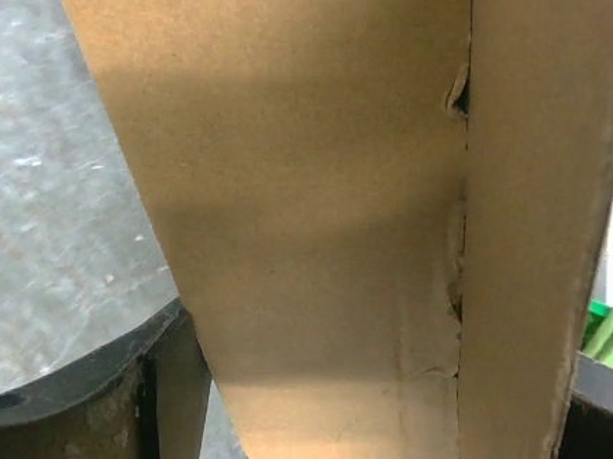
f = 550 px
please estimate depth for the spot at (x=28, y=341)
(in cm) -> 29.0 cm
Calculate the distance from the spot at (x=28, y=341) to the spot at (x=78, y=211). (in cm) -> 7.1 cm
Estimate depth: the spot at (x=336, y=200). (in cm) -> 9.5 cm
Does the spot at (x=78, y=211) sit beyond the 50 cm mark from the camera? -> no
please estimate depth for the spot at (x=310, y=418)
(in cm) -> 13.6 cm
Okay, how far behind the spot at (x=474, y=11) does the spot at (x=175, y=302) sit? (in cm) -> 5.4 cm
